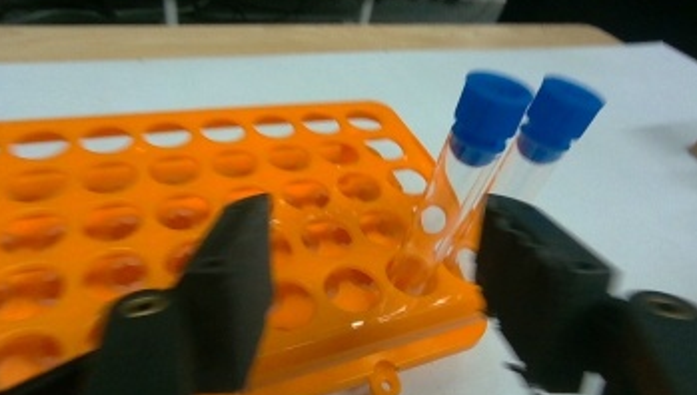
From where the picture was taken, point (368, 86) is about 13.1 inches away.
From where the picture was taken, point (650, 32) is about 41.4 inches away.
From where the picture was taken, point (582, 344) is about 2.9 inches away.
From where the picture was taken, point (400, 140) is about 8.1 inches away.
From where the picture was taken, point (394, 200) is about 6.8 inches away.
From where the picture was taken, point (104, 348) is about 2.3 inches away.
